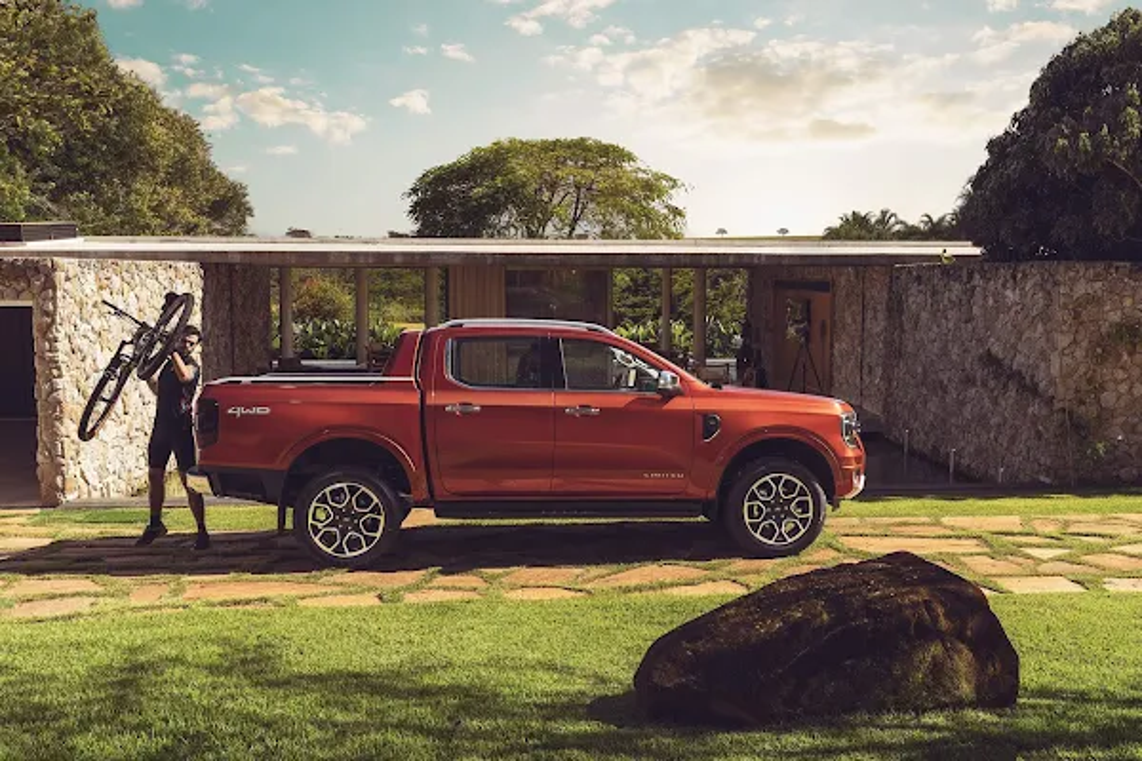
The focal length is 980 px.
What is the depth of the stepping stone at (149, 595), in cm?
717.6
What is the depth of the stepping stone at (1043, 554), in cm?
822.7
